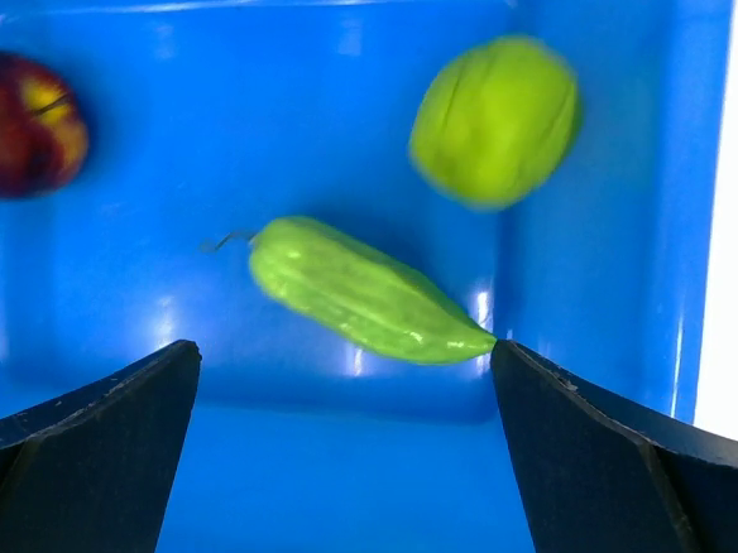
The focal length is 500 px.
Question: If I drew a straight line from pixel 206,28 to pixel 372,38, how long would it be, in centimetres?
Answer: Roughly 9.7 centimetres

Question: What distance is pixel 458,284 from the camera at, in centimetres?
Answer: Roughly 27.8 centimetres

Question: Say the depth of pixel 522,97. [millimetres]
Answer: Roughly 205 millimetres

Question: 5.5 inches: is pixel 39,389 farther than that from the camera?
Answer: Yes

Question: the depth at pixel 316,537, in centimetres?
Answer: Roughly 20.9 centimetres

